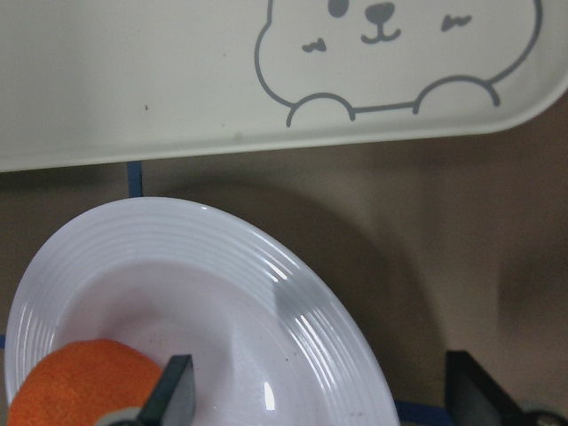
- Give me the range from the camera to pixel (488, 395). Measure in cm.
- Around 11.4 centimeters.
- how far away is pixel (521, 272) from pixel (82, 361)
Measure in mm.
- Around 194 millimeters.
